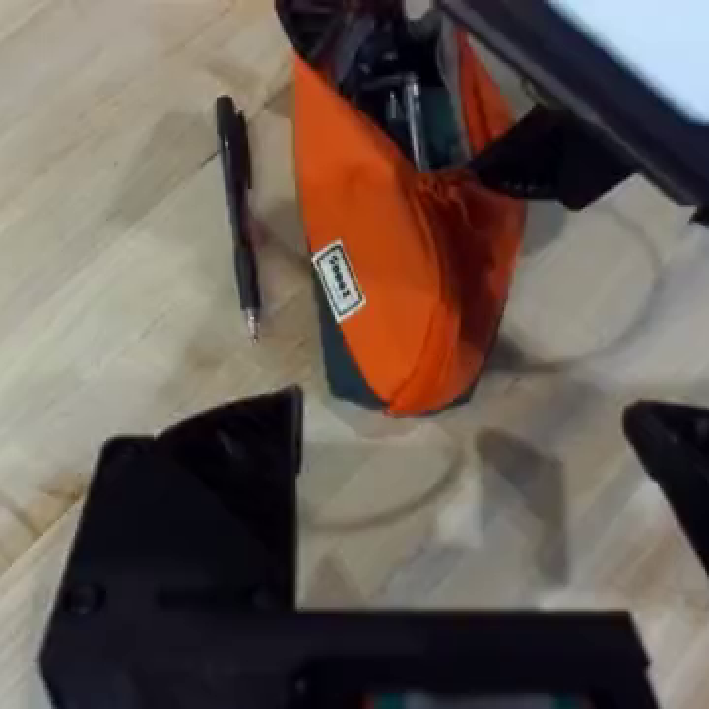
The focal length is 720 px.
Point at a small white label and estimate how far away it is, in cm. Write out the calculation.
Location: (331, 262)
Endpoints: (324, 248), (352, 314)
Apparent size = sqrt((352 - 324)^2 + (314 - 248)^2) = 72 px
Real size: about 3.6 cm
Depth = focal length * real size / apparent size = 720 * 3.6 / 72 = 36.0 cm
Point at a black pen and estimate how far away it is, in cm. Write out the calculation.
Location: (229, 119)
Endpoints: (229, 97), (253, 340)
Apparent size = sqrt((253 - 229)^2 + (340 - 97)^2) = 244 px
Real size: about 14.1 cm
Depth = focal length * real size / apparent size = 720 * 14.1 / 244 = 41.6 cm
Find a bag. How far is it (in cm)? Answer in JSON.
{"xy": [414, 233], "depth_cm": 31.9}
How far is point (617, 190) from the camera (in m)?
0.422
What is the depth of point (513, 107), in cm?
42.9
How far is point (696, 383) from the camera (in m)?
0.398
